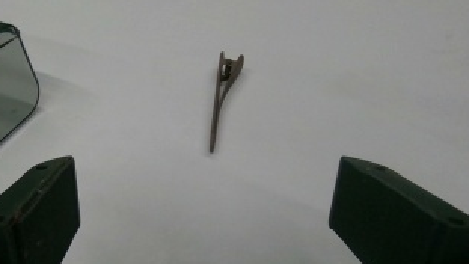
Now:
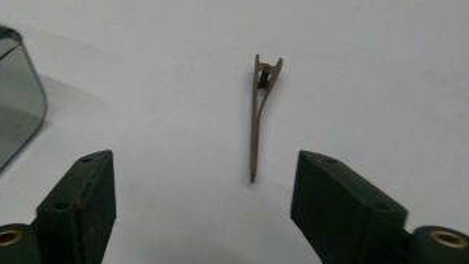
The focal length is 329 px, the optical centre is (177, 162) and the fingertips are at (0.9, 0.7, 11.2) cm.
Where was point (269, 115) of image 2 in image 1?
[230, 102]
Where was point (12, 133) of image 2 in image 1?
[8, 116]
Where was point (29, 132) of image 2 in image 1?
[23, 115]
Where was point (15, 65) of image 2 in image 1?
[13, 56]
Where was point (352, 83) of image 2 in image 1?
[305, 77]
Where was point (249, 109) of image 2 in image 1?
[213, 98]
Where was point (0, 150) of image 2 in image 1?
out of view
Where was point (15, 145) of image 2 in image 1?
[11, 125]
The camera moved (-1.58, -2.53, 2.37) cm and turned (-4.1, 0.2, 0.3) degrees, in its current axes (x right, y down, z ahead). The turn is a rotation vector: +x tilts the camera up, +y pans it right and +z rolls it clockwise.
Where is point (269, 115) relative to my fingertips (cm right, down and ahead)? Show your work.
Same point in image 1: (230, 102)
Lens distortion: small
Corrected for the turn = (230, 102) rotated by (4.1, -0.2, -0.3) degrees = (229, 77)
Parallax in x = 229 - 269 = -40 px
Pixels from centre = 229 - 177 = 52 px
Depth = (focal length * move right - pixels from centre * move ahead) / parallax = (329 * (-1.58) - 52 * 2.37) / (-40) = (-519.82 - 123.24) / (-40) = -643.06 / (-40) = 16.1 cm
Right of the camera = (x - centre x) * depth / focal length = (269 - 177) * 16.1 / 329 = 4.5 cm
Down from the camera = (y - centre y) * depth / focal length = (115 - 162) * 16.1 / 329 = -2.3 cm
Offset = (right, down, depth) - fingertips = (4.5, -2.3, 16.1) - (0.9, 0.7, 11.2) = (3.6, -3.0, 4.9) cm
Would the fingertips close on that exact spot? no
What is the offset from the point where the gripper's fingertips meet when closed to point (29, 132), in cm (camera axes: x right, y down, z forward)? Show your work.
Same point in image 1: (23, 115)
Lens distortion: small
Corrected for the turn = (23, 115) rotated by (4.1, -0.2, -0.3) degrees = (19, 91)
Parallax in y = 91 - 132 = -41 px
Pixels from centre = 91 - 162 = -71 px
Depth = (focal length * move down - pixels from centre * move ahead) / parallax = (329 * (-2.53) - (-71) * 2.37) / (-41) = (-832.37 - (-168.27)) / (-41) = -664.1 / (-41) = 16.2 cm
Right of the camera = (x - centre x) * depth / focal length = (29 - 177) * 16.2 / 329 = -7.3 cm
Down from the camera = (y - centre y) * depth / focal length = (132 - 162) * 16.2 / 329 = -1.5 cm
Offset = (right, down, depth) - fingertips = (-7.3, -1.5, 16.2) - (0.9, 0.7, 11.2) = (-8.2, -2.2, 5.0) cm
Would the fingertips close on that exact spot? no
